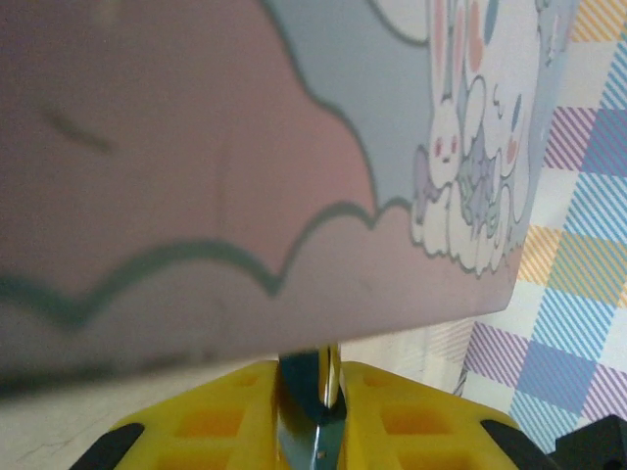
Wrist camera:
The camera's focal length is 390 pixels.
Operator: How far does the camera sit from the padlock at 304,436?
Robot: Around 7.9 centimetres
